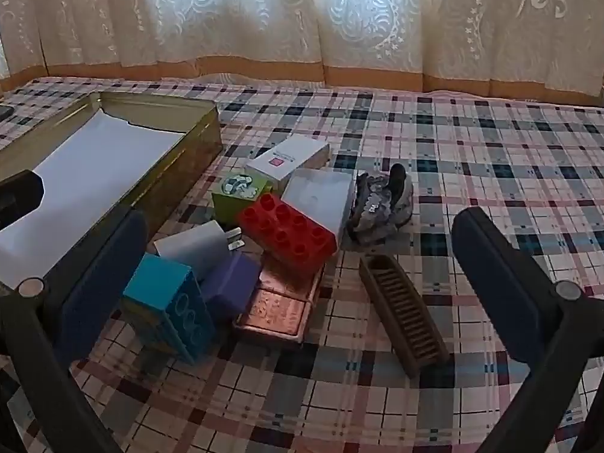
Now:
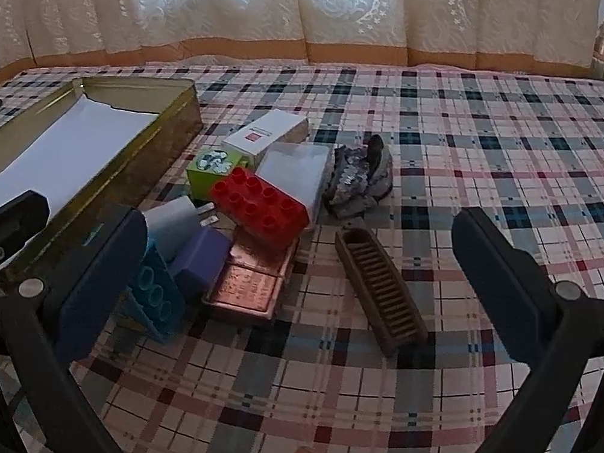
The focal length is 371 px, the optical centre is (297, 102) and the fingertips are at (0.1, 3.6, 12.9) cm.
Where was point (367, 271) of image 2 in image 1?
[391, 297]
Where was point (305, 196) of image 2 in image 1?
[331, 223]
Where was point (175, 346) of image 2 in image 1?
[205, 368]
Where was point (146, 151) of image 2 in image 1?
[170, 172]
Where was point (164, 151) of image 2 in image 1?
[186, 172]
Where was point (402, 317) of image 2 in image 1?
[424, 340]
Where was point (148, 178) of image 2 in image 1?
[171, 199]
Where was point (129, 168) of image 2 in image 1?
[154, 189]
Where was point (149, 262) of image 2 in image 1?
[186, 289]
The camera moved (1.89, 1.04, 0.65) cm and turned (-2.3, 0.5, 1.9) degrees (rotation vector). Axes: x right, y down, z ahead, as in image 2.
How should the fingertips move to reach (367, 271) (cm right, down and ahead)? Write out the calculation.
In image 1: (391, 297)
Lens distortion: too large to triangulate
Depth by eye ≈ 20.2 cm
Right of the camera ≈ 4.2 cm
Down from the camera ≈ 10.1 cm
Offset = (right, down, depth) − fingertips = (4.2, 10.1, 20.2) − (0.1, 3.6, 12.9) = (4.1, 6.5, 7.3) cm
Is that point where the fingertips would close? no
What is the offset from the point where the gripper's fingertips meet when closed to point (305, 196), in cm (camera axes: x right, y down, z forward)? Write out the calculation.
In image 1: (331, 223)
Lens distortion: small
With the camera's turn undone = (331, 223) rotated by (2.3, -0.5, -1.9) degrees = (331, 206)
Shift in x = 331 − 305 = 26 px
Pixels from centre = 331 − 297 = 34 px
Depth = (focal length × move right − pixels from centre × move ahead) / shift = (371 × 1.89 − 34 × 0.65) / 26 = (701.19 − 22.1) / 26 = 679.09 / 26 = 26.1 cm
Right of the camera ≈ 0.5 cm
Down from the camera ≈ 6.8 cm
Offset = (right, down, depth) − fingertips = (0.5, 6.8, 26.1) − (0.1, 3.6, 12.9) = (0.4, 3.2, 13.2) cm
Is that point where the fingertips would close? no
